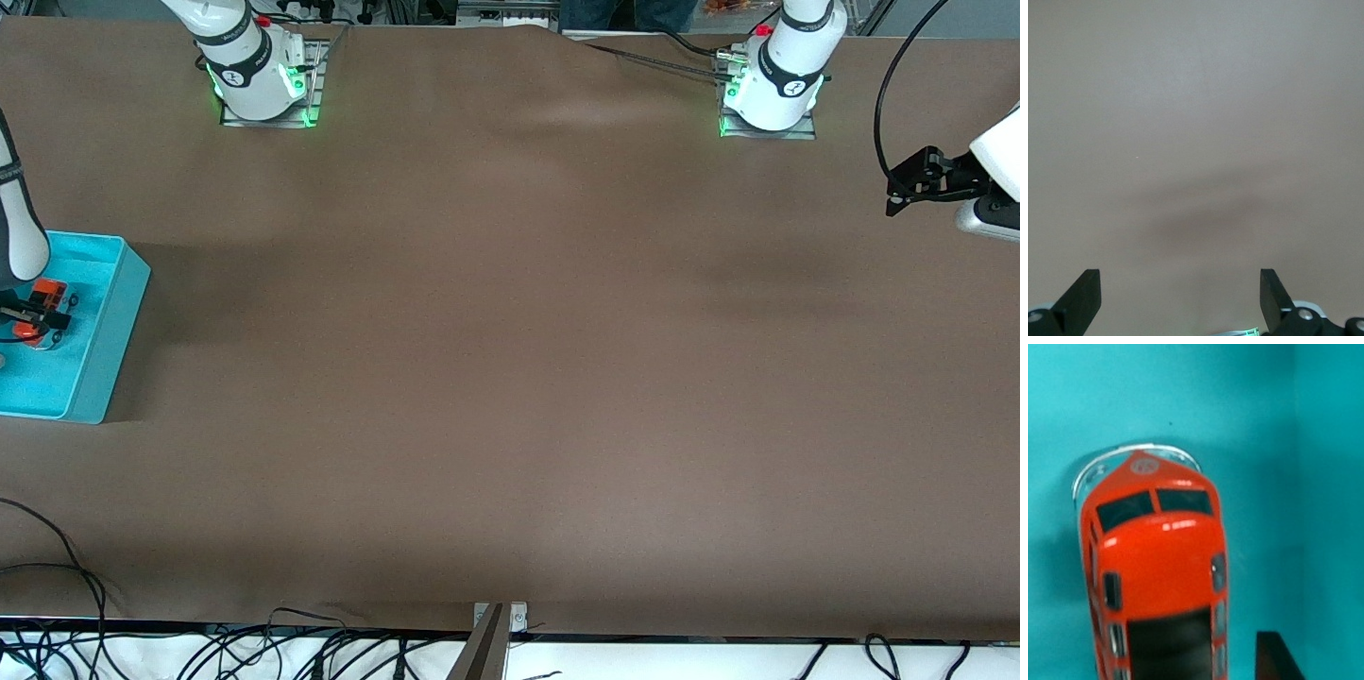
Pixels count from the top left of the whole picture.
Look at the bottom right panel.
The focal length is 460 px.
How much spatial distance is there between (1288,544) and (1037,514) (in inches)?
4.48

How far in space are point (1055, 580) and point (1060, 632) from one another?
0.026 meters

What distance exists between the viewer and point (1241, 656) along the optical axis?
0.236 meters

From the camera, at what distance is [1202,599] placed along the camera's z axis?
13.9cm

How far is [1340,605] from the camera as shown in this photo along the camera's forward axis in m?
0.204

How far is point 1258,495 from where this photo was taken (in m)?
0.203

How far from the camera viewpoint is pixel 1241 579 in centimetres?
21.8

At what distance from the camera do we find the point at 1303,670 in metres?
0.248

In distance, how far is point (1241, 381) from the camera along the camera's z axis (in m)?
0.180

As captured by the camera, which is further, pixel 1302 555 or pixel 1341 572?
pixel 1302 555

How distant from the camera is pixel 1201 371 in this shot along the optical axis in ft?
0.569

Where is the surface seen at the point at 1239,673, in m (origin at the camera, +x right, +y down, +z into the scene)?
(0.022, 0.082, 0.241)

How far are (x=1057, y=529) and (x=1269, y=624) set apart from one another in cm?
11.6

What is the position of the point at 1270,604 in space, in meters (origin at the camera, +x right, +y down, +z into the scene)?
(0.036, 0.044, 0.229)

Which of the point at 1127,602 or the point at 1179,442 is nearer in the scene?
the point at 1127,602

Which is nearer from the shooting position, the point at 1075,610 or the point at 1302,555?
the point at 1075,610

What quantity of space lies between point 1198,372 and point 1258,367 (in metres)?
0.025
